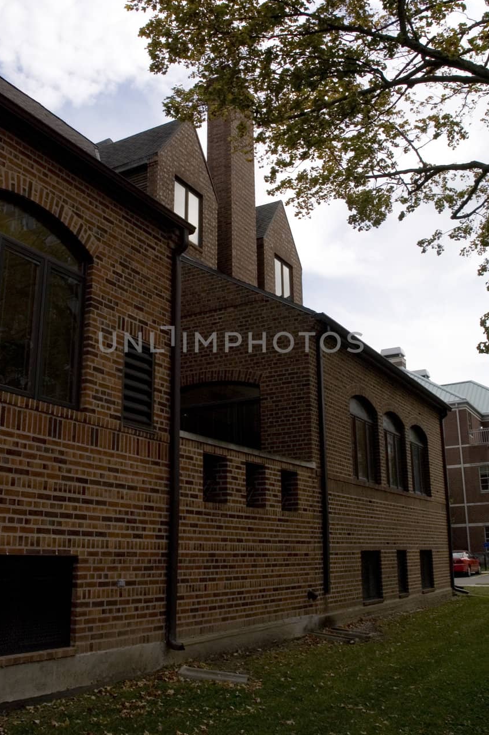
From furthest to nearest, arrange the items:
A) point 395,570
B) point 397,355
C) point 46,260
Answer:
point 397,355 > point 395,570 > point 46,260

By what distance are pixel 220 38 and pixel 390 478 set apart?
1120 centimetres

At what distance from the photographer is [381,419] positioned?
16481 mm

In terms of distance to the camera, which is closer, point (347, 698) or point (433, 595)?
point (347, 698)

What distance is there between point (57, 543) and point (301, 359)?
6.86 meters

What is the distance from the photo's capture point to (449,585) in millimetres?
20576

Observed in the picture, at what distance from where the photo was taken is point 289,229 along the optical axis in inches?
852

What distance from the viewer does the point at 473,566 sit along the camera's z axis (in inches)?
1399

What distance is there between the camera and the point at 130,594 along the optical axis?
774cm

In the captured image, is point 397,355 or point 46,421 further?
point 397,355

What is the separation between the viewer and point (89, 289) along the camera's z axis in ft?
25.8

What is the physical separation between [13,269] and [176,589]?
420 centimetres

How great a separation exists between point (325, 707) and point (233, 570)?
321cm

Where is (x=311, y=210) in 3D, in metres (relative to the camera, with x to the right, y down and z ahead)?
(1.15, -2.71, 12.02)

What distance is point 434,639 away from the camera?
1131 centimetres

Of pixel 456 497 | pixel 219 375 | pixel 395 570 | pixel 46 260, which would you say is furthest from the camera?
pixel 456 497

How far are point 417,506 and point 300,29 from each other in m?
12.8

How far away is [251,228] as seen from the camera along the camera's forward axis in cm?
1878

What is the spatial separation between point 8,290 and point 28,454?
5.40 feet

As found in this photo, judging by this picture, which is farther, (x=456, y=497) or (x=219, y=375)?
(x=456, y=497)

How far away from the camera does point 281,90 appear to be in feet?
31.3

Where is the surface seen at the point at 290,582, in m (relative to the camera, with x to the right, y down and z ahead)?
(0.72, 3.37, 11.22)

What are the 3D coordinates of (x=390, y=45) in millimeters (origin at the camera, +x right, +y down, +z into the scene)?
(1933, -4268, 9201)
